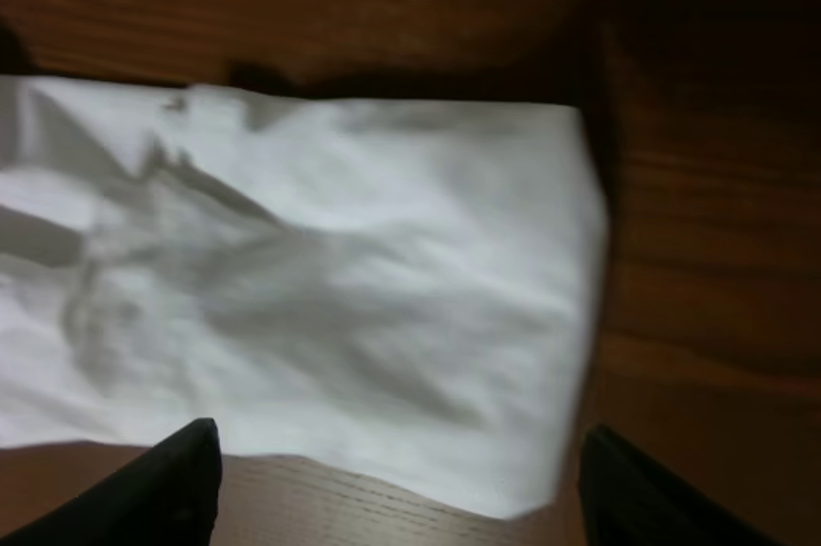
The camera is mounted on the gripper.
[request] Does the hand's line of travel pass the cloth located at <295, 269> at a distance of 0.02 meters or less?
[reply] no
[request] How much more forward travel do the fingers need to be level with the cloth located at <295, 269>? Report lengths in m. A rough figure will do.
[reply] 0.12
